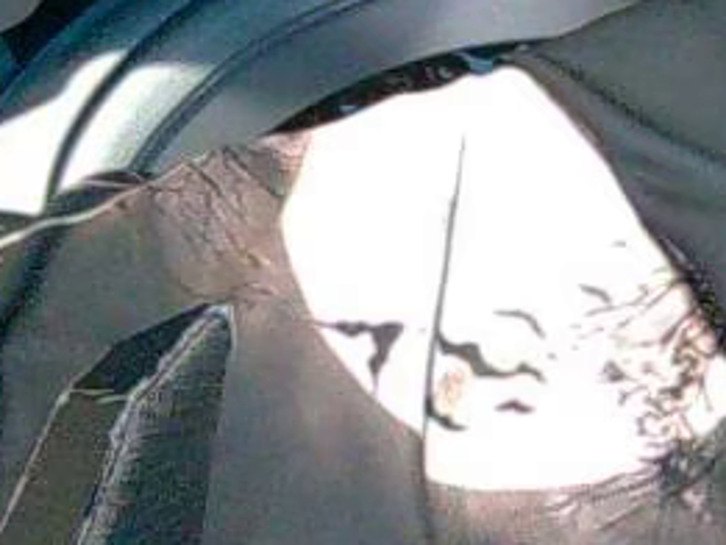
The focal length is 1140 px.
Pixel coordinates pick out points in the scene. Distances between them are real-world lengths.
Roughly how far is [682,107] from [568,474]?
0.281 feet

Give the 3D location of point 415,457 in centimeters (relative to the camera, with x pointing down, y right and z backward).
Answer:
(3.3, 1.0, -20.7)

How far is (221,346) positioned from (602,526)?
120 mm

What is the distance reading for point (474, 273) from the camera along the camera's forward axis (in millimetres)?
225

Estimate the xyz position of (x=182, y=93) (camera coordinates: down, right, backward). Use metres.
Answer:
(-0.089, -0.088, -0.548)

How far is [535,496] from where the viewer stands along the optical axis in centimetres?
20.7

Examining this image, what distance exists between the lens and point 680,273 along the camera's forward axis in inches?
8.71

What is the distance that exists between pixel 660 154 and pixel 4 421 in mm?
141

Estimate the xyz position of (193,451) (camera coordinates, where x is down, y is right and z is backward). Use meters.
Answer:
(0.015, -0.015, -0.101)

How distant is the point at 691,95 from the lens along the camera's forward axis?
9.48 inches

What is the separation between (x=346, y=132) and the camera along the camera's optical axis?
0.250 metres

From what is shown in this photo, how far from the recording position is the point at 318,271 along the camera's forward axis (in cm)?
22.6

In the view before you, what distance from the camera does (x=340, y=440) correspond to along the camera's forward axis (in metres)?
0.209

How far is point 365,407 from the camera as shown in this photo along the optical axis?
21.2 cm

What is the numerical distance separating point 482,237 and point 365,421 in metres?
0.046

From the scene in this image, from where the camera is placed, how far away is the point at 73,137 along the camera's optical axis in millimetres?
500

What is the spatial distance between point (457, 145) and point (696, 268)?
0.189ft
